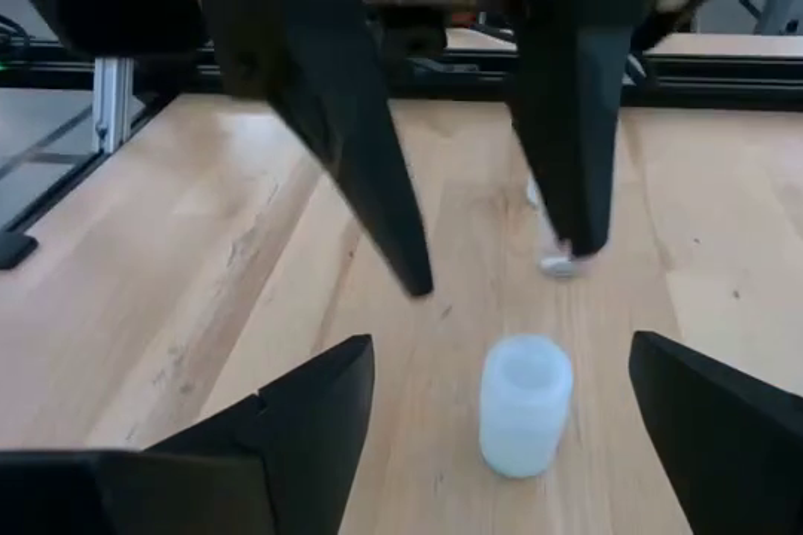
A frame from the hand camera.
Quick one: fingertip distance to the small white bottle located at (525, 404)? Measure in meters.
0.067

